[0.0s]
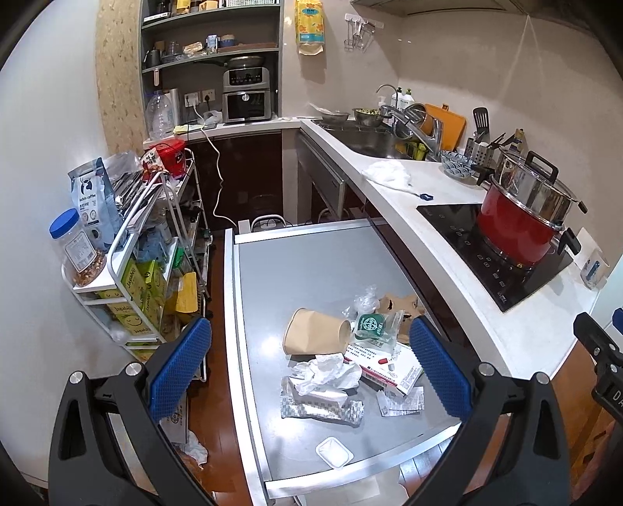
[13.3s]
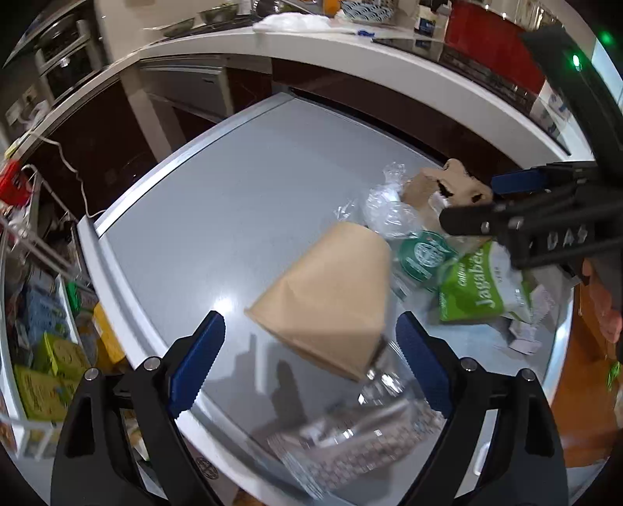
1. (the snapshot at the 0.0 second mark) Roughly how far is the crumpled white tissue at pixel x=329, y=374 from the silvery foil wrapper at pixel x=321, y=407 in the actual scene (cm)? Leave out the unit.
5.2
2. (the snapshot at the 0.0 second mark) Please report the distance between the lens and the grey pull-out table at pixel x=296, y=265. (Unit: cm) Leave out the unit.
51.6
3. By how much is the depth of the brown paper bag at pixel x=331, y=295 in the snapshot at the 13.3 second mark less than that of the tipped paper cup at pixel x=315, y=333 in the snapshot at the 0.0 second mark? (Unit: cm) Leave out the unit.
20.4
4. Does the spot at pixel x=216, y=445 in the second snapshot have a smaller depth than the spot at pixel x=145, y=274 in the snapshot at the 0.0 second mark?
Yep
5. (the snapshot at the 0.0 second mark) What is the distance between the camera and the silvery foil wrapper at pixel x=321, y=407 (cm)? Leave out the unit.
27.7
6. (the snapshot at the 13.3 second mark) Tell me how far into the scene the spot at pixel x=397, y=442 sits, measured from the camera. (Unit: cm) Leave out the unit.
12.4
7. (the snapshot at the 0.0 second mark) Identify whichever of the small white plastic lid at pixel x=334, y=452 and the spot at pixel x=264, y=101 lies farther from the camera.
spot at pixel x=264, y=101
